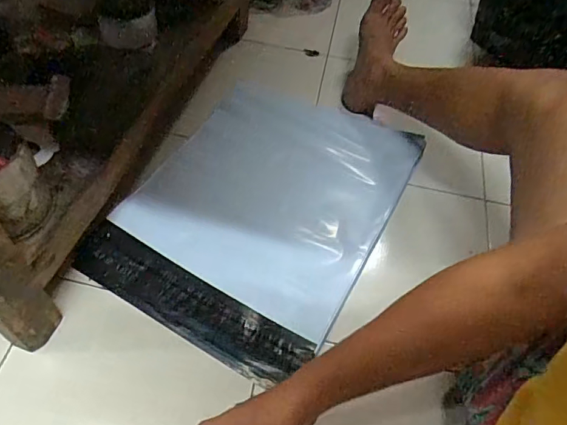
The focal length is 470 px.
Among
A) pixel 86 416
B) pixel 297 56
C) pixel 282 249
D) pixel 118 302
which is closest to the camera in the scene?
pixel 86 416

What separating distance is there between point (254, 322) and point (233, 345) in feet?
0.132

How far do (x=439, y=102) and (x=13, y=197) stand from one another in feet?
1.793

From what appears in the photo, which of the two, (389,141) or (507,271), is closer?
(507,271)

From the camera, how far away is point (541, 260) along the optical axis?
0.370m

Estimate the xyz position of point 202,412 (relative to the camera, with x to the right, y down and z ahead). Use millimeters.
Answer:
(-95, 233, 531)

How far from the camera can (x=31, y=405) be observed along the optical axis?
515 mm

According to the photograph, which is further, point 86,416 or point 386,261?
point 386,261

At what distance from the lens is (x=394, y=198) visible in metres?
0.752

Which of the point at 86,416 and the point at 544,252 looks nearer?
the point at 544,252

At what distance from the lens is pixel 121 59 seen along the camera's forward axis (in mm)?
696

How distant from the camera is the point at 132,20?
653mm

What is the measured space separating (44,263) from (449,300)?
41.8 cm

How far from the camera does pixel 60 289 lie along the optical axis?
0.594m

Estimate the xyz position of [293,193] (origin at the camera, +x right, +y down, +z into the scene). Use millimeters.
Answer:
(15, -30, 740)

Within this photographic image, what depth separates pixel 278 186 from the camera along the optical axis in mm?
740

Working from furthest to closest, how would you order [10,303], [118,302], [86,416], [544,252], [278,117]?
[278,117] > [118,302] > [86,416] > [10,303] > [544,252]

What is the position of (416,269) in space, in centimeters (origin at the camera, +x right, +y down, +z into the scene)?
(19.1, 8.2, 68.3)

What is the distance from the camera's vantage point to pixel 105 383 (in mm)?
540

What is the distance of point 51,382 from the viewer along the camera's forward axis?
1.742 feet

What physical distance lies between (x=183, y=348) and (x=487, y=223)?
51.0cm

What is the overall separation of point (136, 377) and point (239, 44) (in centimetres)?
68.1

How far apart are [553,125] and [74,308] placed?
60.2 centimetres
